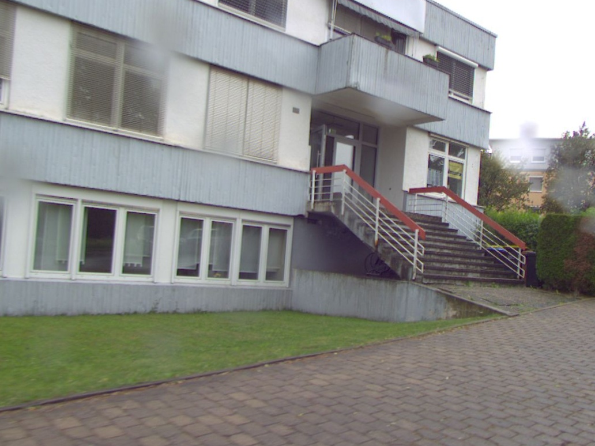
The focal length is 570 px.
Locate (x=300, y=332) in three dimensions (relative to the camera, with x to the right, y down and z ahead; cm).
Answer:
(4, 167, 900)

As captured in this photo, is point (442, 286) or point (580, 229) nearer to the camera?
point (442, 286)

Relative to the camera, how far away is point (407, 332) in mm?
8088

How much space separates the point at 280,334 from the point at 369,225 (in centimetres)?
538

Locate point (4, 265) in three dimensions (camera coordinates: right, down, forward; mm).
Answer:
(-5610, 798, 10900)

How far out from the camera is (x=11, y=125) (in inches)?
427

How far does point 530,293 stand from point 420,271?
9.00 ft

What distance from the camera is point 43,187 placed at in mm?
11340

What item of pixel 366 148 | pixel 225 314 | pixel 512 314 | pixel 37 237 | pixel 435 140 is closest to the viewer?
pixel 512 314

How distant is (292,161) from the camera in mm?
15224

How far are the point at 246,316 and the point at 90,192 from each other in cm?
410

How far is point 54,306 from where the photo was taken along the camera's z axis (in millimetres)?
11372

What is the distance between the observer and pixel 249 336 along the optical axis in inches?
338

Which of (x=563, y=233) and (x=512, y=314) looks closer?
(x=512, y=314)

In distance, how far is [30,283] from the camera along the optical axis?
11096 mm

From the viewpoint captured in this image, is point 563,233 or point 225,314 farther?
point 563,233

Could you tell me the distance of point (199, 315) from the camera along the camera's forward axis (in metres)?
12.1

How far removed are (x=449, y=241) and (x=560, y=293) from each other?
294 centimetres

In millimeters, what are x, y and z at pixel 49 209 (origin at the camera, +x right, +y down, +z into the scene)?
(-5074, -262, 11686)

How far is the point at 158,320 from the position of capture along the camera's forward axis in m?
10.8

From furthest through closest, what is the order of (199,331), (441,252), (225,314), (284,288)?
(284,288) → (441,252) → (225,314) → (199,331)

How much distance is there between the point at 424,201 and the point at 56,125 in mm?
11273

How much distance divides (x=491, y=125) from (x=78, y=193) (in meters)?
14.7
